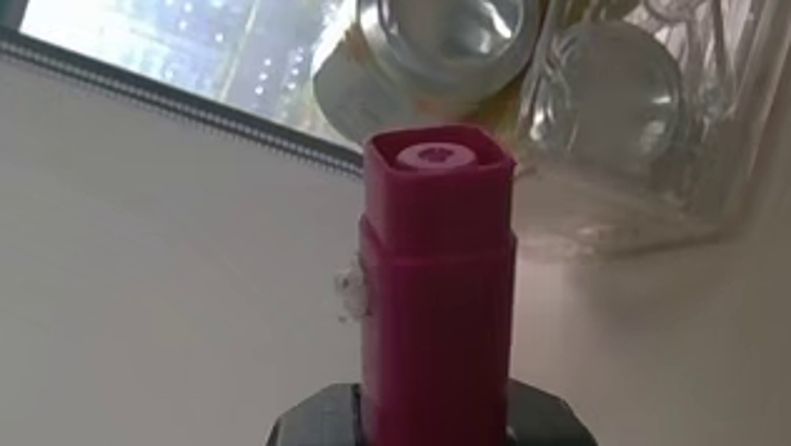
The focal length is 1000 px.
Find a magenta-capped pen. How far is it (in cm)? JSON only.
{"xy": [436, 309], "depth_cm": 7.1}
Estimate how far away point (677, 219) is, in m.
0.318
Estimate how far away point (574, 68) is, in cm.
29.4
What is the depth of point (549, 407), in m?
0.084
